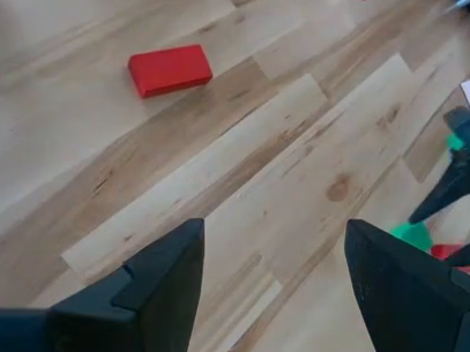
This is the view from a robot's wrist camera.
Measured end to end, the red block seen at (169, 70) is approximately 0.064 m.
The red block seen at (169, 70) appears at a camera distance of 0.295 m.
To fit around the red block seen at (169, 70), the fingers should spread 0.033 m.
